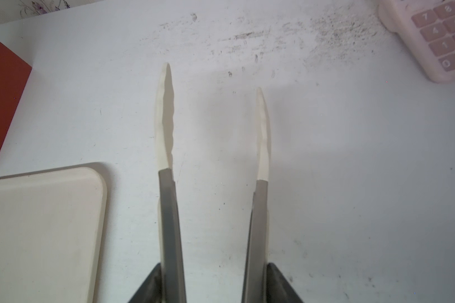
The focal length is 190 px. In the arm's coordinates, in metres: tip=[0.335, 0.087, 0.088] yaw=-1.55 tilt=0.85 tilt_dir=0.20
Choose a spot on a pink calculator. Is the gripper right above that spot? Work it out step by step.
Pink calculator: at (425, 31)
Spot straight below the gripper: (230, 260)
Gap right in the picture ≈ 0.209 m
Gap up in the picture ≈ 0.208 m
Picture right, in the arm's axes = (cos(yaw), sin(yaw)) = (cos(-1.55), sin(-1.55)) = (0.021, -1.000)
Picture up, in the arm's axes = (-sin(yaw), cos(yaw)) = (1.000, 0.021)
Move = gap right * picture right + gap up * picture up = 0.209 * (0.021, -1.000) + 0.208 * (1.000, 0.021) = (0.212, -0.205) m
Target = tip + move = (0.335, 0.087) + (0.212, -0.205) = (0.547, -0.118) m
Length of the move = sqrt(0.212^2 + (-0.205)^2) = 0.295 m
Lined up (within 0.02 m)? 0.295 >= 0.02, so no
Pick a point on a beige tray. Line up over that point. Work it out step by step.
Beige tray: at (23, 230)
Spot straight below the gripper: (230, 260)
Gap right in the picture ≈ -0.248 m
Gap up in the picture ≈ 0.024 m
Picture right, in the arm's axes = (cos(yaw), sin(yaw)) = (cos(-1.55), sin(-1.55)) = (0.021, -1.000)
Picture up, in the arm's axes = (-sin(yaw), cos(yaw)) = (1.000, 0.021)
Move = gap right * picture right + gap up * picture up = -0.248 * (0.021, -1.000) + 0.024 * (1.000, 0.021) = (0.019, 0.249) m
Target = tip + move = (0.335, 0.087) + (0.019, 0.249) = (0.354, 0.336) m
Length of the move = sqrt(0.019^2 + 0.249^2) = 0.250 m
Lined up to begin with (within 0.02 m)? 0.250 >= 0.02, so no
